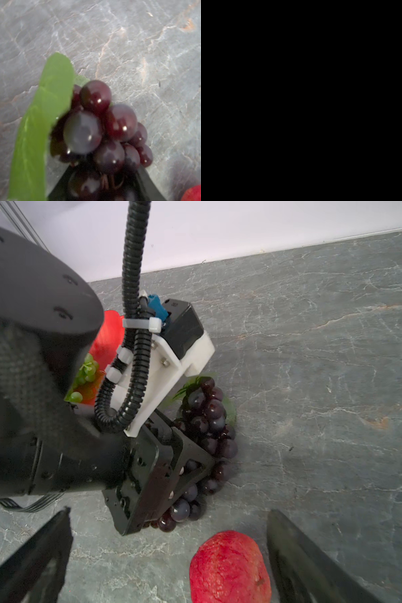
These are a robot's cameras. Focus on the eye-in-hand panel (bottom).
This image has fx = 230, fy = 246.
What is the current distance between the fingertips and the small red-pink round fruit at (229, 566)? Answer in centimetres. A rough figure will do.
9 cm, roughly.
